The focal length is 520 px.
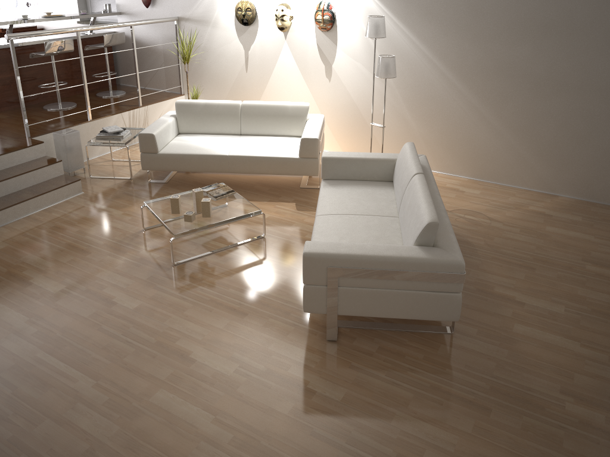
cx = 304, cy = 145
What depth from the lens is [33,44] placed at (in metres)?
6.57

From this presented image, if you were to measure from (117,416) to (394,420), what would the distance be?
1358 millimetres

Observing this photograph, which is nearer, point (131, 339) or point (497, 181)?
point (131, 339)

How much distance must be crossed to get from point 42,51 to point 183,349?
5131mm

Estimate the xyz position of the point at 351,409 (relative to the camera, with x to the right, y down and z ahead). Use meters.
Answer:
(0.23, 1.32, 2.60)

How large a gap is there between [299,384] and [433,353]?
80 cm

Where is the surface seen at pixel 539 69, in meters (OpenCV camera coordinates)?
(2.17, -0.70, 4.84)

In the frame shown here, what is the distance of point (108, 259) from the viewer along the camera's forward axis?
3950mm

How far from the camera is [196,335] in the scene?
3130 mm

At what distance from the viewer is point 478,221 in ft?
14.9

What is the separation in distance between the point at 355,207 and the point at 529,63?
233cm

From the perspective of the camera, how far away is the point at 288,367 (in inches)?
113

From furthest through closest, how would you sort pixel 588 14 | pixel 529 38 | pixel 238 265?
pixel 529 38
pixel 588 14
pixel 238 265

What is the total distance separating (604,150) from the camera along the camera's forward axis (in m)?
4.75

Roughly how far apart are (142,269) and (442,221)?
7.12ft

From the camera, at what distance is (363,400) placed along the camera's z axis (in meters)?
2.65

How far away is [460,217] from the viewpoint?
461 cm

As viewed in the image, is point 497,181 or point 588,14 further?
point 497,181

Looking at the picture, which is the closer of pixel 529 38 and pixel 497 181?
pixel 529 38

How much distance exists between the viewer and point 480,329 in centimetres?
318

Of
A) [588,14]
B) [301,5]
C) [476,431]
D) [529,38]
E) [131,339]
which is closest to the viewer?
[476,431]

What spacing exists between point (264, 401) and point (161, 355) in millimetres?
698

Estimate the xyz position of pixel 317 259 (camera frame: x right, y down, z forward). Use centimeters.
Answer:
(7, 64, 291)
